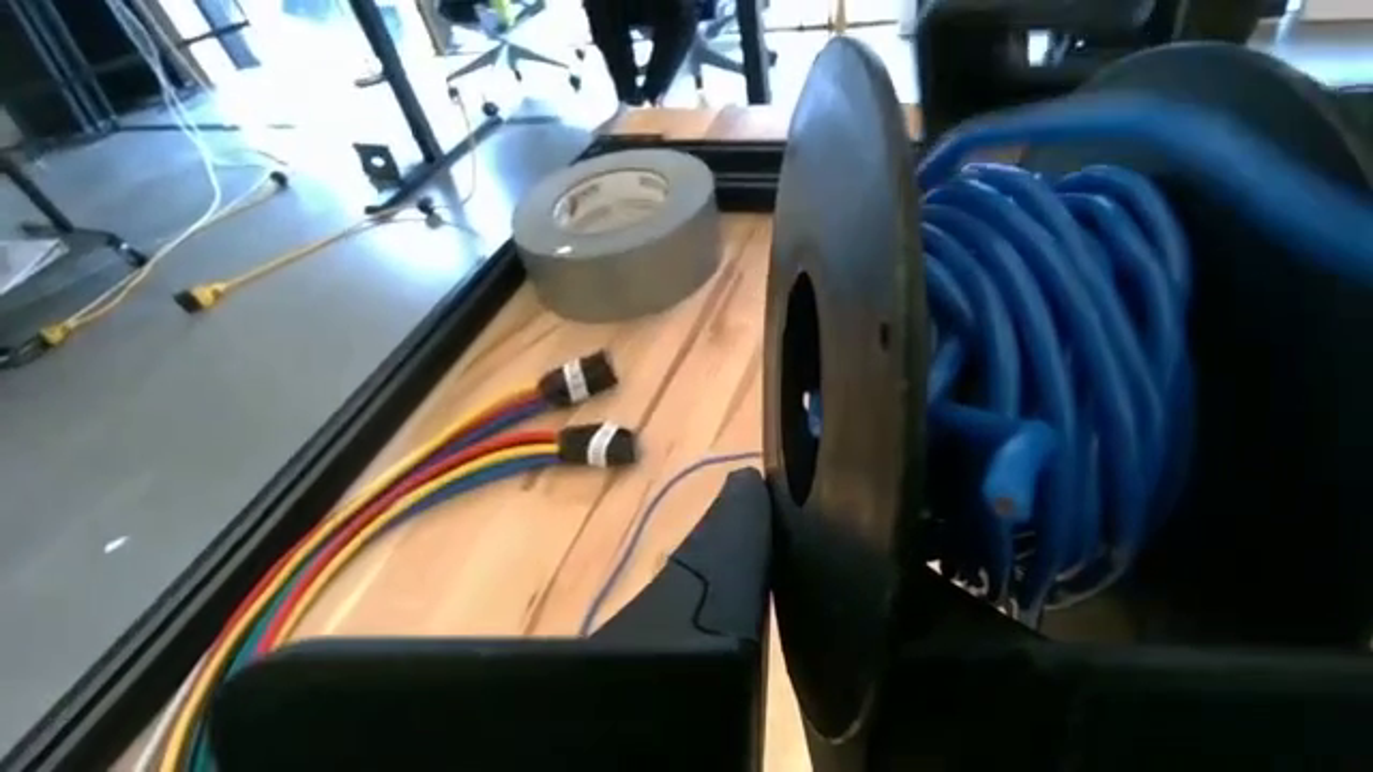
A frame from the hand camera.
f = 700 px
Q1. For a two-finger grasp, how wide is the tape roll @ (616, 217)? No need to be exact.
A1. roughly 13 cm

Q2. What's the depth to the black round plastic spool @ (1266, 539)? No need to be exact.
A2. roughly 8 cm

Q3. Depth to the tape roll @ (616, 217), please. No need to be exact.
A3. roughly 46 cm

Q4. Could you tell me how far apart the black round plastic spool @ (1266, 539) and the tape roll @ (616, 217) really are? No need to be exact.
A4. roughly 42 cm

